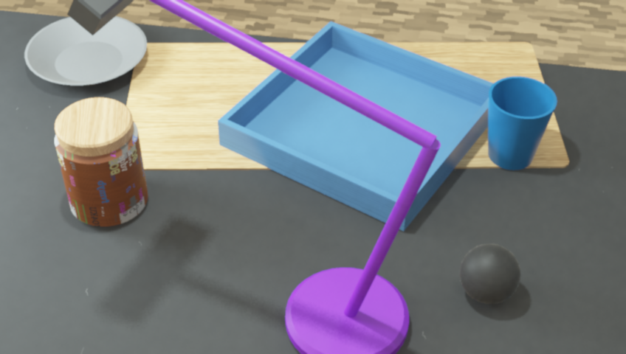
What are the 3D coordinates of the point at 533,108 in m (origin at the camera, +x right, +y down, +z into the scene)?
(0.240, -0.075, 1.023)

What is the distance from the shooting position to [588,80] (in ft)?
3.761

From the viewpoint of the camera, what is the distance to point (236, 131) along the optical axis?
3.338ft

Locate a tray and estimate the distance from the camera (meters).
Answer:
(353, 133), 1.062 meters

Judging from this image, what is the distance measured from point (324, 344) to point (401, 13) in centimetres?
197.4

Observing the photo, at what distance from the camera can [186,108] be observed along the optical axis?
3.595 feet

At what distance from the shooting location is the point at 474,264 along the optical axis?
86.5cm

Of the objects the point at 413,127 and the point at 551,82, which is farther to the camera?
the point at 551,82

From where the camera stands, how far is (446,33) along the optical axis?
2625 millimetres

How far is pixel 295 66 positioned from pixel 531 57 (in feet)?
1.849

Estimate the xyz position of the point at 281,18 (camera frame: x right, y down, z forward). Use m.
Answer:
(-0.089, -0.451, 2.669)

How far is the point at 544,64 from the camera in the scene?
116.9 cm

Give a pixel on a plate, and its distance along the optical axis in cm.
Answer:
(85, 52), 117.0 cm

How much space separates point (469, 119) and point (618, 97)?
0.193 meters

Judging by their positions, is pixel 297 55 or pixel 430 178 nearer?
pixel 430 178

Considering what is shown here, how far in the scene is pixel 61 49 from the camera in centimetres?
117.3

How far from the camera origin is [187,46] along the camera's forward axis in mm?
1185

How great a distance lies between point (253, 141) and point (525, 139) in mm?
289

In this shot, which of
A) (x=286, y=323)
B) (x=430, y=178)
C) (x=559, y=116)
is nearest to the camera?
(x=286, y=323)
